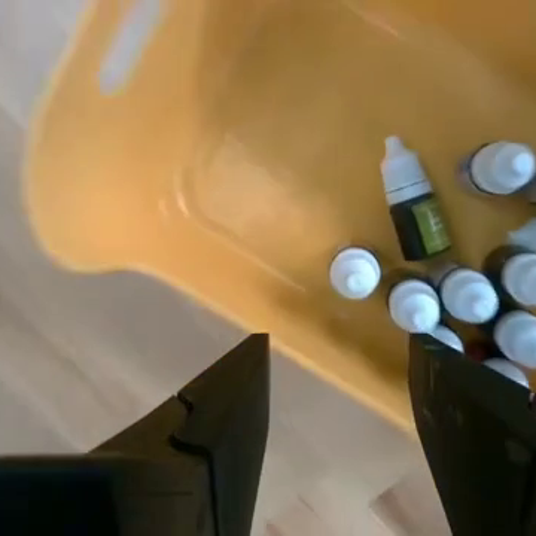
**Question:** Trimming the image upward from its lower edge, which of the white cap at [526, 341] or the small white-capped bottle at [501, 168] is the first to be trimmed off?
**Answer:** the white cap

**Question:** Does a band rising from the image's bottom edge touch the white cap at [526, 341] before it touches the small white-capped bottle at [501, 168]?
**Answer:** yes

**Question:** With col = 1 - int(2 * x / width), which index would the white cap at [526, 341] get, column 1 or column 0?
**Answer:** column 0

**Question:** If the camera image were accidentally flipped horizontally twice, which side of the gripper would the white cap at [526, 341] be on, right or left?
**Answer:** right

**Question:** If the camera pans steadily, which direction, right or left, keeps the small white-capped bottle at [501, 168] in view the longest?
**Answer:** right

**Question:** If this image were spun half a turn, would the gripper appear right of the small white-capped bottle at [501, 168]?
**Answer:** yes

